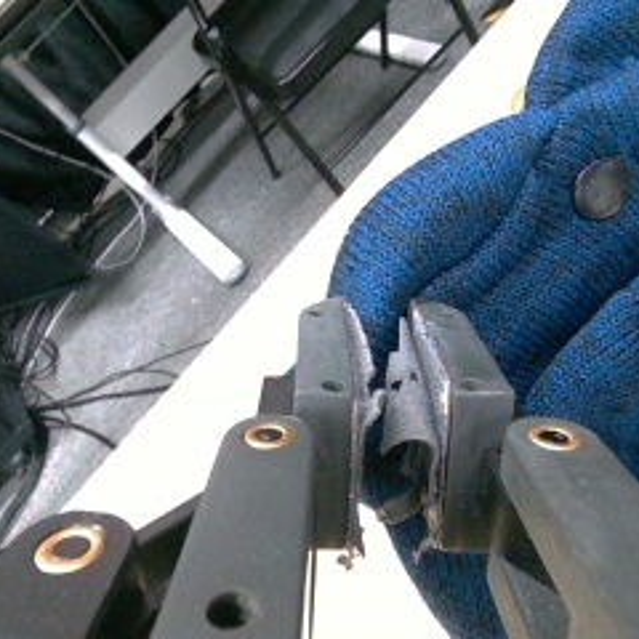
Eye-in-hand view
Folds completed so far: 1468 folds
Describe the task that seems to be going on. The gripper seems to be handling or about to grasp a knitted garment on a white table.
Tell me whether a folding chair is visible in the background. Yes, a dark folding chair is visible in the background.
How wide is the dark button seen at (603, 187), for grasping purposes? 0.4 in.
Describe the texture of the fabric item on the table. It has a ribbed, knitted texture with blue and darker flecks.
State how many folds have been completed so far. So far, 1468 folds have been completed.
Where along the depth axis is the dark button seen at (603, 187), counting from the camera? 4.4 in.
